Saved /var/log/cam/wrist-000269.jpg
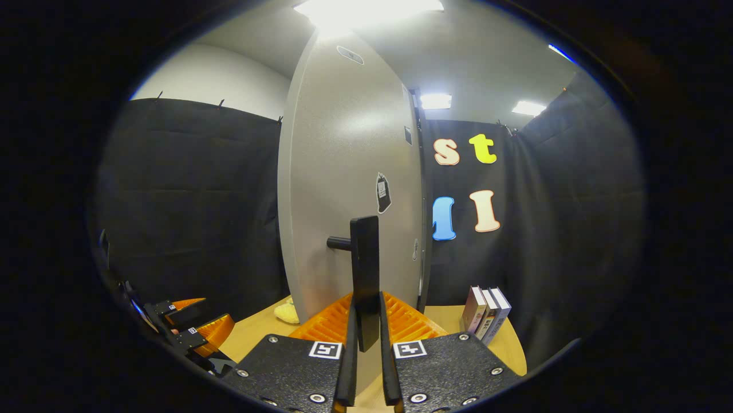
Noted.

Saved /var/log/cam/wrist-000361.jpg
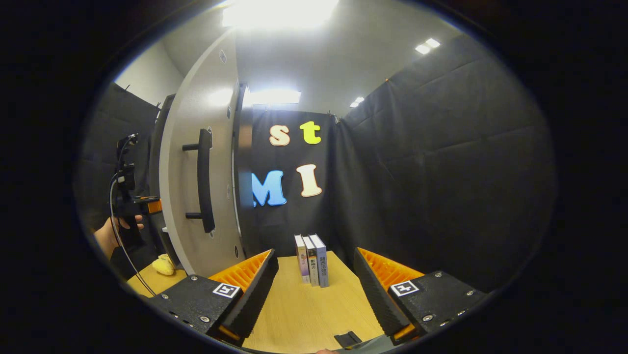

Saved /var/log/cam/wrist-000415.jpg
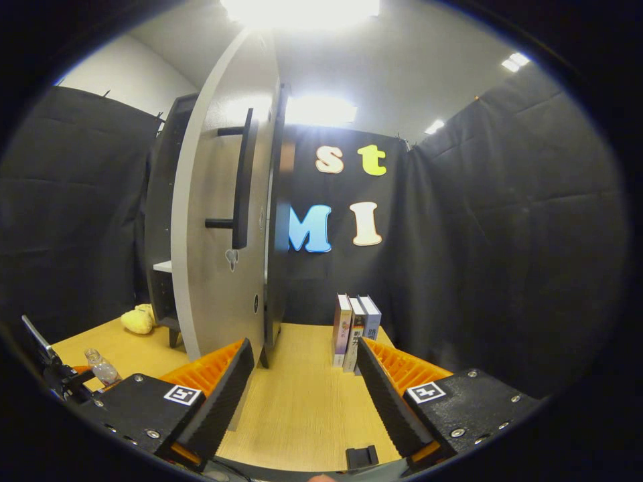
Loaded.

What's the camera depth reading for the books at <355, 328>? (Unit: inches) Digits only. 6.9
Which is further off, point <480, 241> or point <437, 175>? point <437, 175>
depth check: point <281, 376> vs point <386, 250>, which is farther point <386, 250>
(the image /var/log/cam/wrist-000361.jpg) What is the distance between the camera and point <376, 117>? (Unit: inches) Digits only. 11.8
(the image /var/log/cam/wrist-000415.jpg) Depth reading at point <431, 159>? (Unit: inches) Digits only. 13.3
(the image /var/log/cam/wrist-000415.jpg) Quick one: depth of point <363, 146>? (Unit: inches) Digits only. 16.5
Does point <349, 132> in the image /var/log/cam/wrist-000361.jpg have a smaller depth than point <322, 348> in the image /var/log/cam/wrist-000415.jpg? no
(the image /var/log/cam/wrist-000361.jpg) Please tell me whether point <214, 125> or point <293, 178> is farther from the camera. point <293, 178>
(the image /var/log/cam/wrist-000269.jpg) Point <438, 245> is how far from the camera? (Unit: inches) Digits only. 13.4
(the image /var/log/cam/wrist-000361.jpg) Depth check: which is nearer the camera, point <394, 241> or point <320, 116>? point <394, 241>
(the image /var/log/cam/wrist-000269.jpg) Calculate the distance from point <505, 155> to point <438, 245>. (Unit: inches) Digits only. 11.3
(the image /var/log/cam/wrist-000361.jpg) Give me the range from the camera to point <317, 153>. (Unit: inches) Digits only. 17.0
